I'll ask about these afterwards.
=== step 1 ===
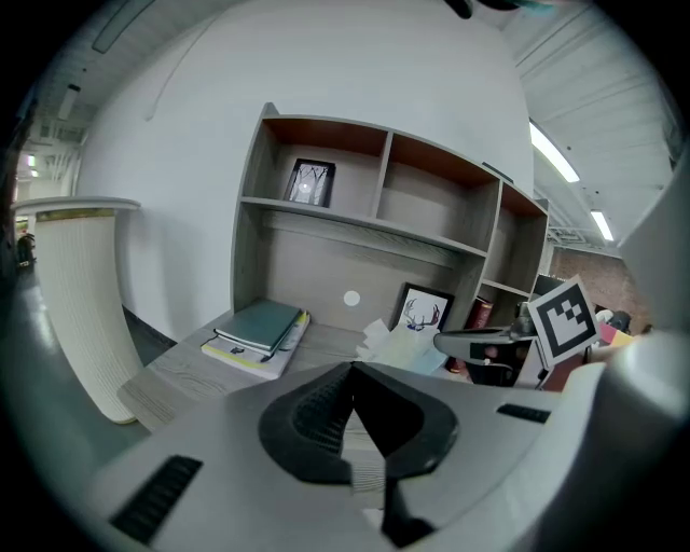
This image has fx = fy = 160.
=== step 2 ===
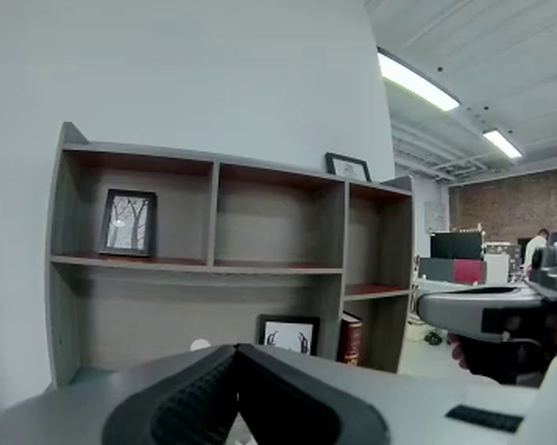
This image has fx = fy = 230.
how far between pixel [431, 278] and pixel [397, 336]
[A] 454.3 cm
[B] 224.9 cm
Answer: [B]
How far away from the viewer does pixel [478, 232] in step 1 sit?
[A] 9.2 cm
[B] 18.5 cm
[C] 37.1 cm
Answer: [C]
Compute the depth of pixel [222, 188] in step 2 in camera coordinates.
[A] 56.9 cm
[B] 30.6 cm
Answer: [A]
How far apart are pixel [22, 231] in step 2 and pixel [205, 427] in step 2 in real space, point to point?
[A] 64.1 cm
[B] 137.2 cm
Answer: [A]
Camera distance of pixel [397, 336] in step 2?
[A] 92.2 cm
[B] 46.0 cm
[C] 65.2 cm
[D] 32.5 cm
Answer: [C]
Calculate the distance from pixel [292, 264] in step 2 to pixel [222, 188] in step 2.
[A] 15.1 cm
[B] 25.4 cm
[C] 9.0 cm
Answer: [B]
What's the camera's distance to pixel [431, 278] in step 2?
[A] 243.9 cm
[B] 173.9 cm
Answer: [A]
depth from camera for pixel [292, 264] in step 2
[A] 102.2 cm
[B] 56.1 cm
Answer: [B]
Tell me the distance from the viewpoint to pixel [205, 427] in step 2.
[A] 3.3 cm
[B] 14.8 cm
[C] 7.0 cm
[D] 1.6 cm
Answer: [C]
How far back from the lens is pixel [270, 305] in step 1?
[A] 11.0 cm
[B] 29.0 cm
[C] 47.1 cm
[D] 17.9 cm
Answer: [C]
